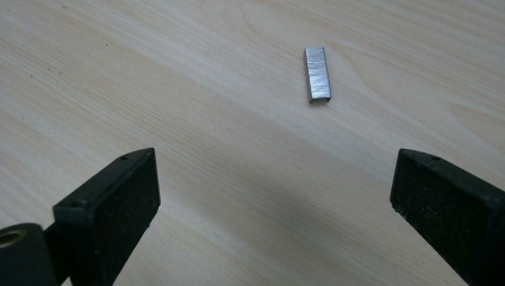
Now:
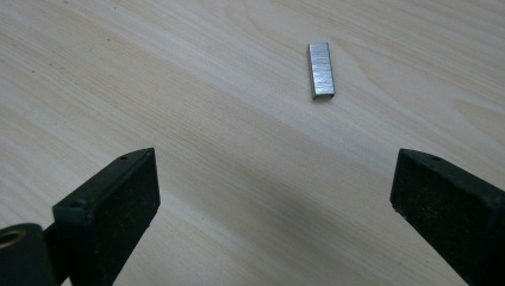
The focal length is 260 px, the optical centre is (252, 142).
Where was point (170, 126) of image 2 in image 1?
[168, 130]
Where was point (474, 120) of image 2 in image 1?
[468, 123]
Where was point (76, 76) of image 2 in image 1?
[75, 81]
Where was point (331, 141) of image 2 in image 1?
[328, 144]
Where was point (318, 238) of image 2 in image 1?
[315, 241]
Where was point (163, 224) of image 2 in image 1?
[161, 228]
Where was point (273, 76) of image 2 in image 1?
[270, 80]
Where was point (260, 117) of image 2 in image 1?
[257, 120]
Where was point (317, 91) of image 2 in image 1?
[313, 94]
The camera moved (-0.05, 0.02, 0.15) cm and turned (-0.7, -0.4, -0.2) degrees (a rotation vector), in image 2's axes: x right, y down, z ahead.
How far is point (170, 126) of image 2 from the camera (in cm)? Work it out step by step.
Same point in image 1: (168, 130)
Lens distortion: small
Corrected for the turn = (168, 130) rotated by (0.7, 0.4, 0.2) degrees = (170, 127)
Parallax in y = 127 − 126 = 1 px, too small to triangulate
Depth by eye ≈ 16.4 cm
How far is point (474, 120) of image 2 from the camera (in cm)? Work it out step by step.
Same point in image 1: (468, 123)
Lens distortion: small
Corrected for the turn = (468, 123) rotated by (0.7, 0.4, 0.2) degrees = (471, 120)
Parallax in x = 471 − 474 = -3 px, too small to triangulate
Depth by eye ≈ 15.7 cm
